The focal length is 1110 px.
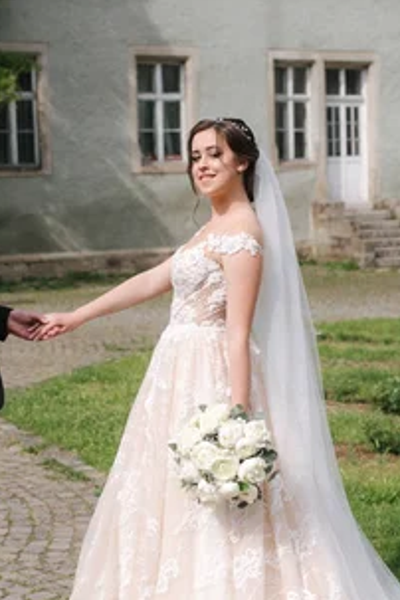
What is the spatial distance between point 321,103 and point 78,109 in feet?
16.6

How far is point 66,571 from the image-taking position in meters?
5.32

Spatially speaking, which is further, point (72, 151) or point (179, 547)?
point (72, 151)

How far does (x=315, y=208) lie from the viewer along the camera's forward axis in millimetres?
21613

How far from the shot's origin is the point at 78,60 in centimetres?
1932

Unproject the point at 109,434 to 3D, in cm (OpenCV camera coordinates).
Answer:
(-63, 95, 785)

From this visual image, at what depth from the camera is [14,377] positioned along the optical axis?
34.4 ft

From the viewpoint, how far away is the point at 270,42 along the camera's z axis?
2108cm

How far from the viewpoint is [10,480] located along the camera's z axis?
6.94 metres

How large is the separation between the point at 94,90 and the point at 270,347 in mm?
16163

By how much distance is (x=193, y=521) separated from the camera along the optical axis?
3777 millimetres

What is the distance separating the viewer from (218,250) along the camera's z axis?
12.5 ft

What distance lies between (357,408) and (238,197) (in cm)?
491

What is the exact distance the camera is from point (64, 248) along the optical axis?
1931 centimetres

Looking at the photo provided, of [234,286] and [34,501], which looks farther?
[34,501]

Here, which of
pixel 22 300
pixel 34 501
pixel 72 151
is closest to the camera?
pixel 34 501

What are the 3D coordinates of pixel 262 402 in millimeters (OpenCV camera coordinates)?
(216, 357, 3884)

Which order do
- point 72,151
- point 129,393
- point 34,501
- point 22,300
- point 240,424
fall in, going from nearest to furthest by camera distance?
point 240,424 < point 34,501 < point 129,393 < point 22,300 < point 72,151

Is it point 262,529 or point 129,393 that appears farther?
point 129,393

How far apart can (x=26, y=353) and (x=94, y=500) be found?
548cm

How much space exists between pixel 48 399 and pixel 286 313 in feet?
17.8

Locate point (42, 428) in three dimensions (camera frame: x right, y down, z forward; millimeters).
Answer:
(-1152, 942, 8140)

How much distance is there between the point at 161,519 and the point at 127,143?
53.7 feet
